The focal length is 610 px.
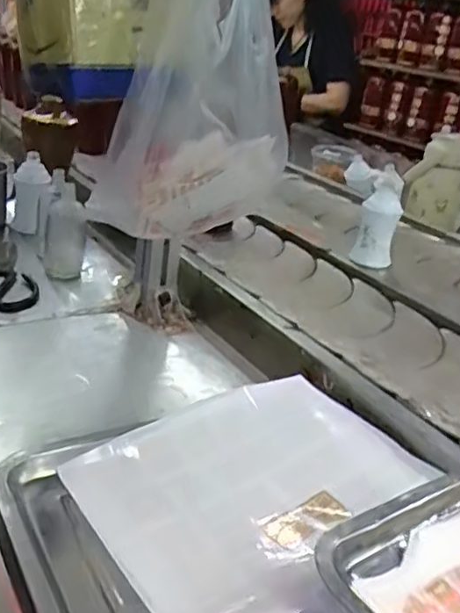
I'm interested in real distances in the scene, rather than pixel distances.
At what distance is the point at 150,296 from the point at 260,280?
0.537 feet

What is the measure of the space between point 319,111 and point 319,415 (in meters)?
1.65

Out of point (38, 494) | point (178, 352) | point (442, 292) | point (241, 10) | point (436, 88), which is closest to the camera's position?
point (38, 494)

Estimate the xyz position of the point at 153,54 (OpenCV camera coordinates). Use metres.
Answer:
(-0.068, -0.221, 0.531)

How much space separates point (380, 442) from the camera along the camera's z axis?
22.22 inches

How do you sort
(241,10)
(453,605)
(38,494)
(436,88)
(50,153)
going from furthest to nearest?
(436,88)
(50,153)
(241,10)
(38,494)
(453,605)

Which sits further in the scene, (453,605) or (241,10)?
(241,10)

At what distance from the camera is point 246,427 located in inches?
22.13

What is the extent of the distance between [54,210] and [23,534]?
474 millimetres

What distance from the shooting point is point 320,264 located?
2.901 ft

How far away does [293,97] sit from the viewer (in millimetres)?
1826

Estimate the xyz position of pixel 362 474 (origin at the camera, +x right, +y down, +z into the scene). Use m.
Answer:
(0.114, 0.144, 0.532)

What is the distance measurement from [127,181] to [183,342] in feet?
0.67

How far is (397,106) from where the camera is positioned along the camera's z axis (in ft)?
5.81

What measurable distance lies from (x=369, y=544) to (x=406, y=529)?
1.38 inches

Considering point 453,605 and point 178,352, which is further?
point 178,352

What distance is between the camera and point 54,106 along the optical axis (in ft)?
2.96

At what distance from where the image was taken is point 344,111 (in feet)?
6.83

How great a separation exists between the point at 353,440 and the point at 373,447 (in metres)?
0.02

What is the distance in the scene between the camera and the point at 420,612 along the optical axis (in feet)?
1.20

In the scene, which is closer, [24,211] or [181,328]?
[181,328]

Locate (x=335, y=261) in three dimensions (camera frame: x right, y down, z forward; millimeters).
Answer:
(153, -66, 896)

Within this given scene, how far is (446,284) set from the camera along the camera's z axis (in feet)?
2.97
